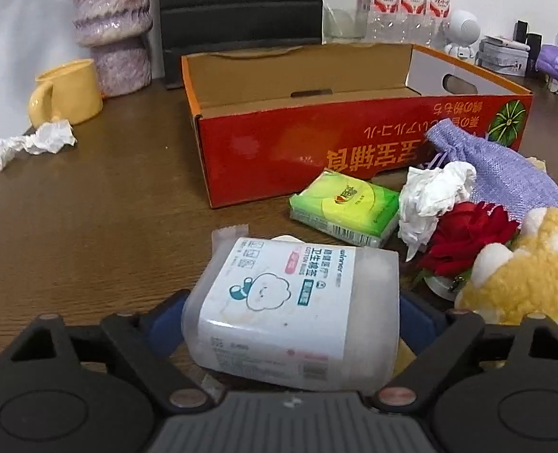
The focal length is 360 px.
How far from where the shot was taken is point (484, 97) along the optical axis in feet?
0.864

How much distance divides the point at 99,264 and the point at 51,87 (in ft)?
1.063

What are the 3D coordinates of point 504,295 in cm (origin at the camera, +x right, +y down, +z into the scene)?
(9.1, 2.9, 12.3)

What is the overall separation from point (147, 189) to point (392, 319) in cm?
23.4

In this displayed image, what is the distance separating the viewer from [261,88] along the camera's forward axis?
1.434ft

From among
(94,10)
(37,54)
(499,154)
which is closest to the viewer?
(499,154)

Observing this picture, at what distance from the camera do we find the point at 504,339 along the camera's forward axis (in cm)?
8.1

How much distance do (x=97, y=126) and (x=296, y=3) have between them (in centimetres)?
35.1

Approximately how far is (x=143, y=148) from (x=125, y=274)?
0.610 feet

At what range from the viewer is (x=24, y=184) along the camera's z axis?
12.17 inches

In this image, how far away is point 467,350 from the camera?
2.97 inches

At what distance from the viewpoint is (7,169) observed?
0.341m

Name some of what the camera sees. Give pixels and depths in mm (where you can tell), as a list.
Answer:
- flower vase [112,19]: 431 mm
- clear cotton-swab box [291,306]
- crumpled tissue [38,141]: 355 mm
- open red cardboard box [344,139]: 252 mm
- yellow mug [66,96]: 403 mm
- green tissue pack [344,211]: 222 mm

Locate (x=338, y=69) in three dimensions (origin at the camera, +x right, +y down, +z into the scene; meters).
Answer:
(0.079, -0.213, 0.448)

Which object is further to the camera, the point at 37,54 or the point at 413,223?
the point at 37,54

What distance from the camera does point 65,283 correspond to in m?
0.204

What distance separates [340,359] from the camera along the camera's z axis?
0.114 meters

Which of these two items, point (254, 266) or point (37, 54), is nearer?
point (254, 266)
